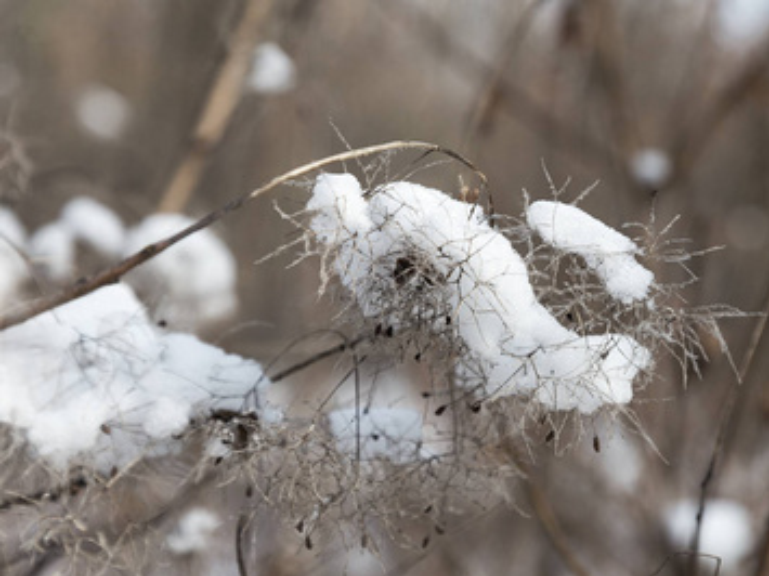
The range from the camera to the dried stem at <735, 397> is 37.6 centimetres.
The depth of the snow clump at <481, 291> is 33.0 centimetres.
At its longest, the snow clump at <481, 291> measures roughly 9.1 centimetres.
To grasp the snow clump at <481, 291>, the gripper must open about 4.6 centimetres.
